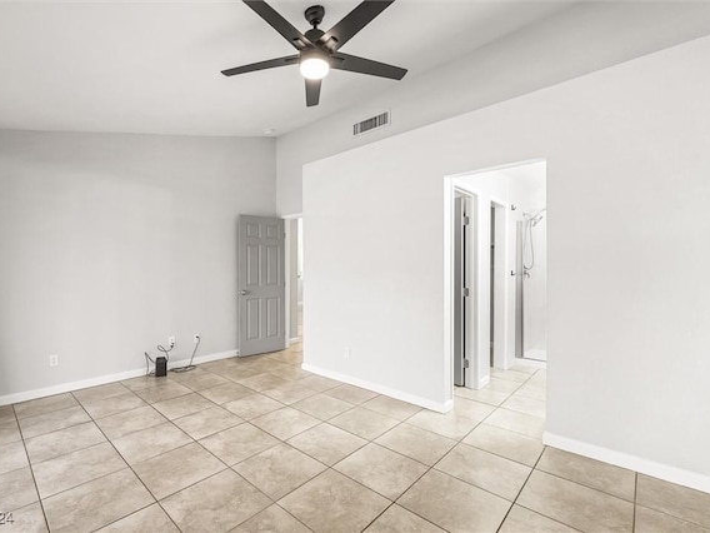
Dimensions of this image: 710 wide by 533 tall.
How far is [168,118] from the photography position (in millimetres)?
4092

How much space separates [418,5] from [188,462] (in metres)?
3.66

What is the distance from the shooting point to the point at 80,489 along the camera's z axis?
2.29 meters

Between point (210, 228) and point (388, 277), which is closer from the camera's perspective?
point (388, 277)

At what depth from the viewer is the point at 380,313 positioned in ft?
13.2

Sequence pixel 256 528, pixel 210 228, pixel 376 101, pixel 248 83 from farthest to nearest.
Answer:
pixel 210 228
pixel 376 101
pixel 248 83
pixel 256 528

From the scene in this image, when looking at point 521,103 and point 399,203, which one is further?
point 399,203

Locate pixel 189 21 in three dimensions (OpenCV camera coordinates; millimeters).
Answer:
(-1127, -1659, 2470)

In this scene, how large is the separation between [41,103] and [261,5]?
2666 millimetres

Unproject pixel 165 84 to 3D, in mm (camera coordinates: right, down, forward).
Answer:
(-1714, -1643, 3278)

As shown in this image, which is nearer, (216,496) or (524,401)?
(216,496)

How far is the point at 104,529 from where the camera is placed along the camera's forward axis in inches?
76.3

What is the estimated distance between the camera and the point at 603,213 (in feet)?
8.76

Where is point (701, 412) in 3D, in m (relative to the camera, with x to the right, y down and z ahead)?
(2.13, 0.90, 2.35)

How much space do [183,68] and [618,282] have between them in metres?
3.73

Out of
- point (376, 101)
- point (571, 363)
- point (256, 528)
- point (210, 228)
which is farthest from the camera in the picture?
point (210, 228)

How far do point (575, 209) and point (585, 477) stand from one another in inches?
72.1

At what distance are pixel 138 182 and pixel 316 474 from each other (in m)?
4.03

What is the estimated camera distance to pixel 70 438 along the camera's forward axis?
2960mm

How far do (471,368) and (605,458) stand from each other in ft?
5.28

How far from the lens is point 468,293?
13.8ft

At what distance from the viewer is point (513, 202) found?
5213 mm

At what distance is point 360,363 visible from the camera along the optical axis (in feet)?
13.8
